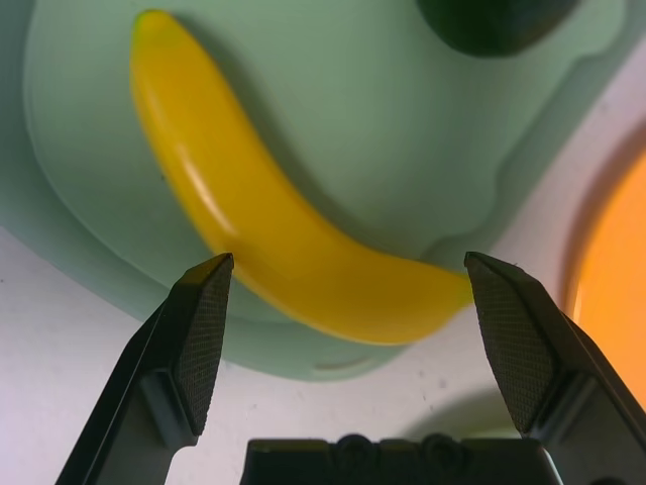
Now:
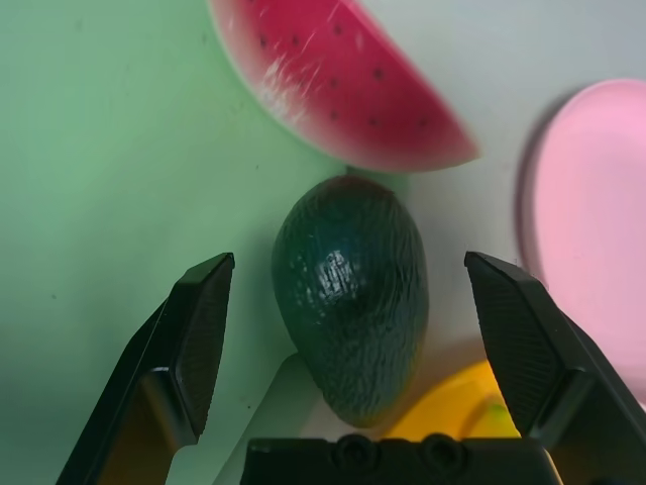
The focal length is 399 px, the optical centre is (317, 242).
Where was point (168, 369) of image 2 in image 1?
on the gripper
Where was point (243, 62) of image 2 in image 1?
out of view
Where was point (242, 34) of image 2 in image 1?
out of view
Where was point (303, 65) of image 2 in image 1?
out of view
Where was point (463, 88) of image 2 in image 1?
out of view
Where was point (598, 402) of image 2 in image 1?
on the gripper
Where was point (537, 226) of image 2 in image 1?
out of view
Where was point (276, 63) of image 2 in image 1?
out of view
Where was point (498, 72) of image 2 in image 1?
out of view
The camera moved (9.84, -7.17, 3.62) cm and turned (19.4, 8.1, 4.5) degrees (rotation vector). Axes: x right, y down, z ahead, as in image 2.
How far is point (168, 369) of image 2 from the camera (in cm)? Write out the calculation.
Same point in image 1: it moves with the camera, so can't triangulate
Estimated depth ≈ 7.8 cm
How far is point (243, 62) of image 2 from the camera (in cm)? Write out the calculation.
Same point in image 1: out of view, so can't triangulate
Estimated depth ≈ 16.2 cm
